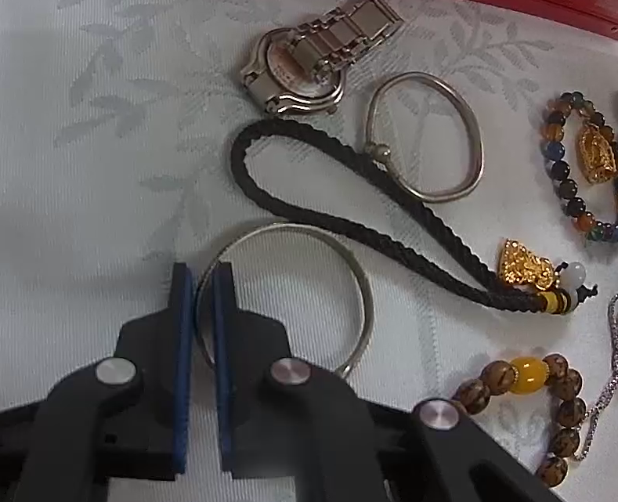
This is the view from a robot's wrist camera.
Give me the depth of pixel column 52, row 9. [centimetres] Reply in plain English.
I'd say 12.0 cm.
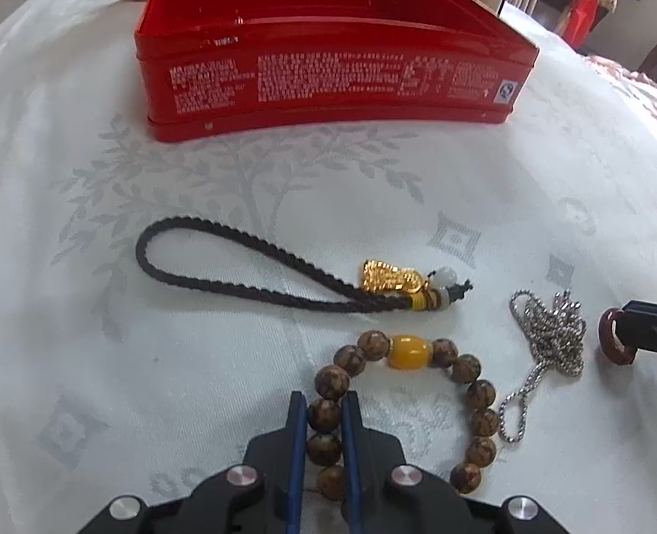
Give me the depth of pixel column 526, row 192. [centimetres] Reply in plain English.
I'd say 20.9 cm.
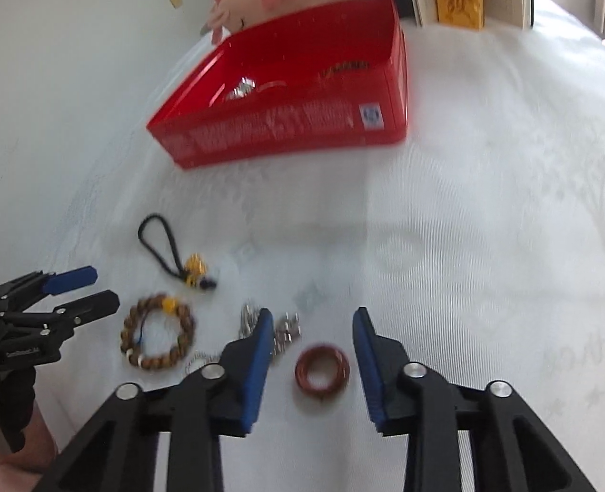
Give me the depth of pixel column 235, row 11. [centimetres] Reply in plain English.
I'd say 37.4 cm.
